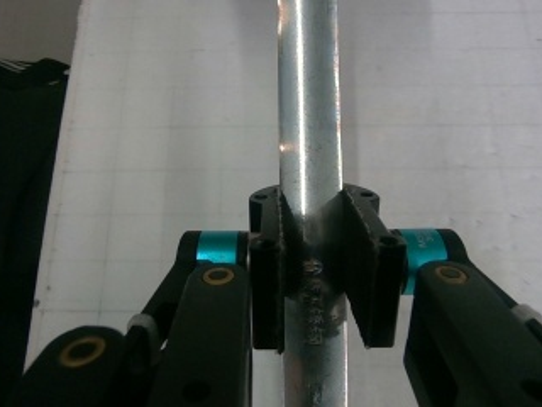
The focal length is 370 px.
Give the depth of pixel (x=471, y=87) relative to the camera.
Roughly 16.7cm.
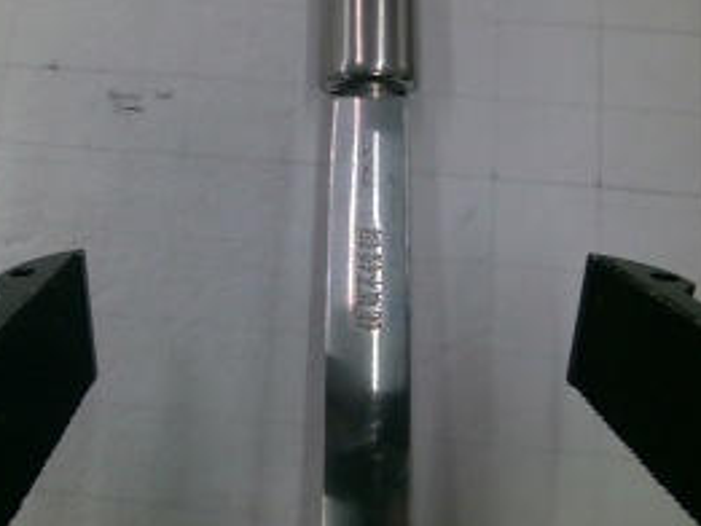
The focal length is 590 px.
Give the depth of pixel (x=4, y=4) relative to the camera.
Roughly 13.5cm.
